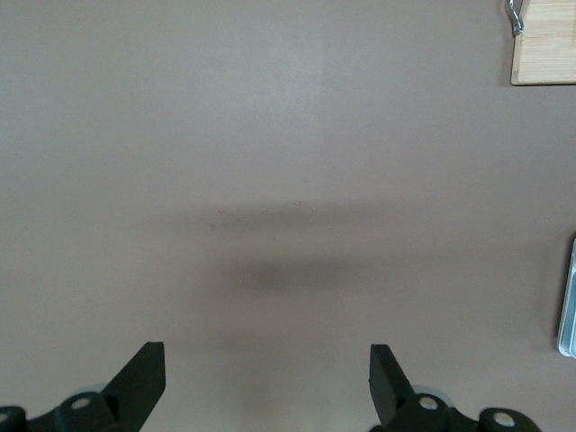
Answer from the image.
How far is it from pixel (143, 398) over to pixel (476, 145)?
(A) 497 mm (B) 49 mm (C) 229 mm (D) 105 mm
A
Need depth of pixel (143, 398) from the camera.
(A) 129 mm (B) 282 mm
A
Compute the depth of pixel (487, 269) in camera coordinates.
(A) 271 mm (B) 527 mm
B
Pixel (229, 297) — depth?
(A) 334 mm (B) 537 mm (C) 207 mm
B
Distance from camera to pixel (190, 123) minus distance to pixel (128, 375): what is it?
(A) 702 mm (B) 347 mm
B
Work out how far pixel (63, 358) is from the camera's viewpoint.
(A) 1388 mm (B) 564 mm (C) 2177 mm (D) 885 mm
B
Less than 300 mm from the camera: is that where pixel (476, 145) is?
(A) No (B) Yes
A
